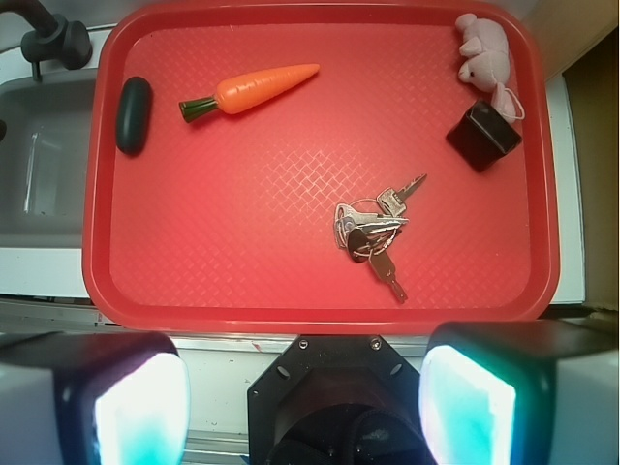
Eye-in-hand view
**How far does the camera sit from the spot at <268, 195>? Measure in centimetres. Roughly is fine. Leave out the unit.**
30

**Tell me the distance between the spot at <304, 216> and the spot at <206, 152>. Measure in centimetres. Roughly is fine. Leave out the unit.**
11

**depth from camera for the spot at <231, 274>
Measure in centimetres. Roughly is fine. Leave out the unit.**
29

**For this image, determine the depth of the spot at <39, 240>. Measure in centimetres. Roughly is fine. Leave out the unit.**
32

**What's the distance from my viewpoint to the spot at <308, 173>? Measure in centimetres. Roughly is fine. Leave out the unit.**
30

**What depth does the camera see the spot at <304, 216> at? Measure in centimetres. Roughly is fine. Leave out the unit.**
30

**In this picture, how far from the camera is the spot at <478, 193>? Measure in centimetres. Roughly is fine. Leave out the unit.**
29

